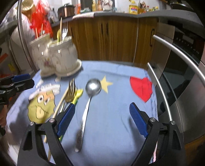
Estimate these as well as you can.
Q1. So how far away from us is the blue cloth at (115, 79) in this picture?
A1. 21.8 centimetres

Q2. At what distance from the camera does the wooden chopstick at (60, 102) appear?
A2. 17.2 centimetres

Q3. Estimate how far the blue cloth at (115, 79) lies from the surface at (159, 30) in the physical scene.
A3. 46.7 centimetres

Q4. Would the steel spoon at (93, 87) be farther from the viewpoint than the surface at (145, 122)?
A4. yep

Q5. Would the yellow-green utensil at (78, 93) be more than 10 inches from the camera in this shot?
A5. nope

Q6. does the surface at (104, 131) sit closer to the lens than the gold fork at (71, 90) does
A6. yep

